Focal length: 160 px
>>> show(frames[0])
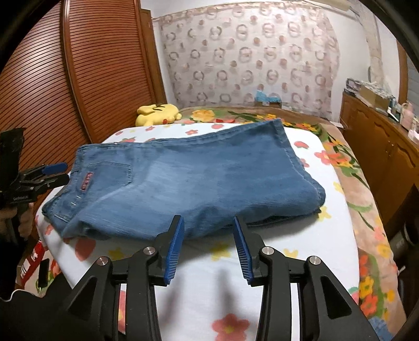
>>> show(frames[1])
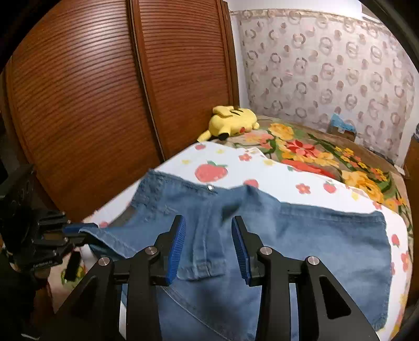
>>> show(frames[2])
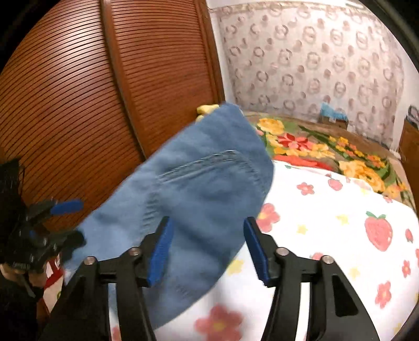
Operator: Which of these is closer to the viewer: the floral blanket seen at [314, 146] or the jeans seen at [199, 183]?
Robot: The jeans.
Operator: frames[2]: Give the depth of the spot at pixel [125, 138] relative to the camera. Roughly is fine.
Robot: 67 centimetres.
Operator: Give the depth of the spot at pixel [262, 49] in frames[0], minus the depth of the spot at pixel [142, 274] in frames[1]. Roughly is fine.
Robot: 129 centimetres.
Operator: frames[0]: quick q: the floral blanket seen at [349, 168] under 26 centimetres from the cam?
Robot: No.
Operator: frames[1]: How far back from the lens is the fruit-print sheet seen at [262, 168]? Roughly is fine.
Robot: 40 centimetres.
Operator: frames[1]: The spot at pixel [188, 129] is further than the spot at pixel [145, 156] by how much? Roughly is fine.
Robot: 15 centimetres.
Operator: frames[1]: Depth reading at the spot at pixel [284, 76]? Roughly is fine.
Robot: 144 centimetres.
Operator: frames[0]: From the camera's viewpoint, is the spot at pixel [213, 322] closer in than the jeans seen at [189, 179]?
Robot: Yes.
